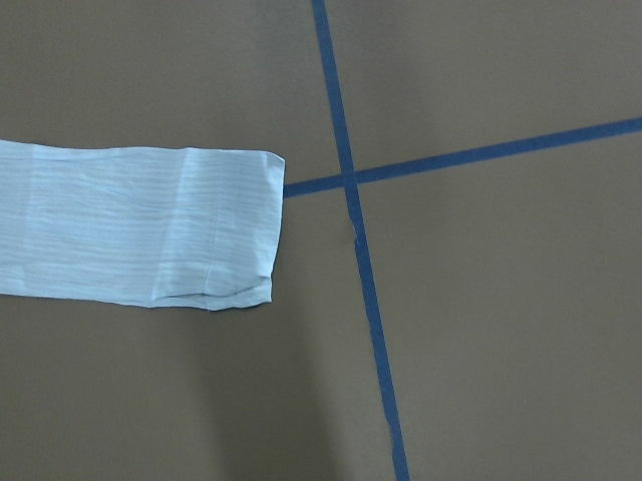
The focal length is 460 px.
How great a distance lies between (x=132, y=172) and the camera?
35.9cm

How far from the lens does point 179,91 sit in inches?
14.07

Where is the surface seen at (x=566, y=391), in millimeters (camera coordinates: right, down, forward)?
(177, 111, 336)

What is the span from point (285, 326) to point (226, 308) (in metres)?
0.047

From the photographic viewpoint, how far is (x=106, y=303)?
358mm

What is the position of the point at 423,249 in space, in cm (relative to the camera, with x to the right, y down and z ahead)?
(7.5, 0.7, 34.4)

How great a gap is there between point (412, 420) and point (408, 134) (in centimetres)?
21.2

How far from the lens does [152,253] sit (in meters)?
0.354

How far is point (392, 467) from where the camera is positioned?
342 millimetres

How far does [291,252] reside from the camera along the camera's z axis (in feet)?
1.149

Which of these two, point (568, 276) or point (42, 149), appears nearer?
point (568, 276)

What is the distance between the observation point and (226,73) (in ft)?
1.165

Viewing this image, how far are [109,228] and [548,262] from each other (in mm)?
331

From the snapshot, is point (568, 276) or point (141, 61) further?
point (141, 61)

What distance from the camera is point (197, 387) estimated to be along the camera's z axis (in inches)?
13.92

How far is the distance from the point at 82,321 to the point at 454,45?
1.155 feet

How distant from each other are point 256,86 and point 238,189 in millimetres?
80

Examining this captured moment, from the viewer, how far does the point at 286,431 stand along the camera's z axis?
348 mm

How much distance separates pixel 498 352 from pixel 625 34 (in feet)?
0.822

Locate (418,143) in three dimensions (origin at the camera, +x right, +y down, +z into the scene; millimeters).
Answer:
(72, -71, 345)
